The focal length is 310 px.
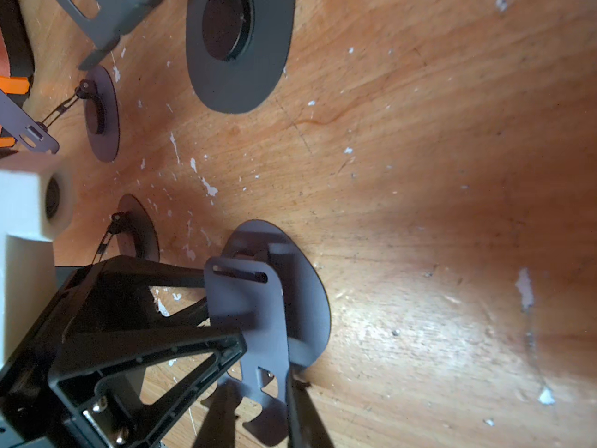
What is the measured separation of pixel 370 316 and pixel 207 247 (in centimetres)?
11.8

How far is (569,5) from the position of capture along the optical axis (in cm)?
9.2

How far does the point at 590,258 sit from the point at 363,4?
10.7 cm

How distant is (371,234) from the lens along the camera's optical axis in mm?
137

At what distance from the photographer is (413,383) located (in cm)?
13.7

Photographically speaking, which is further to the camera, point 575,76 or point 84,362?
point 84,362

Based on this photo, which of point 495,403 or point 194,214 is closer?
point 495,403

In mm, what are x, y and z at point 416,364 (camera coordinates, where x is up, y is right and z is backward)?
(-54, 47, -135)

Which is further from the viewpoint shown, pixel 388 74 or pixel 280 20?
pixel 280 20

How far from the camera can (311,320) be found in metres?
0.16

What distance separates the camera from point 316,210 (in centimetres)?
15.1

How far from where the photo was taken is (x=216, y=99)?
178 mm

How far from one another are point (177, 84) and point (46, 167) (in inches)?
4.21

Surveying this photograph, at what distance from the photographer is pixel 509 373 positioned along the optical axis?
0.381ft

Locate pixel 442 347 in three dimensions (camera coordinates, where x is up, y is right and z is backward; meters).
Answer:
(-0.044, 0.054, -0.128)

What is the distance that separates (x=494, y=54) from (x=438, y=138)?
26mm

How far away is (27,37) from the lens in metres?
0.38

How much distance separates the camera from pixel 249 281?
0.523ft

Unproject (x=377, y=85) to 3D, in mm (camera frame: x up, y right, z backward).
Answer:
(50, 30, -124)

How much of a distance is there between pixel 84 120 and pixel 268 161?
0.27 metres

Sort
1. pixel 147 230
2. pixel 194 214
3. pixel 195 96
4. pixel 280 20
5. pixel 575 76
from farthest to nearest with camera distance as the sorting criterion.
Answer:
pixel 147 230 > pixel 194 214 > pixel 195 96 > pixel 280 20 > pixel 575 76

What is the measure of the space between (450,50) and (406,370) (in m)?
0.12

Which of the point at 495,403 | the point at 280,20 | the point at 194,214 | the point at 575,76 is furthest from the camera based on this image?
the point at 194,214
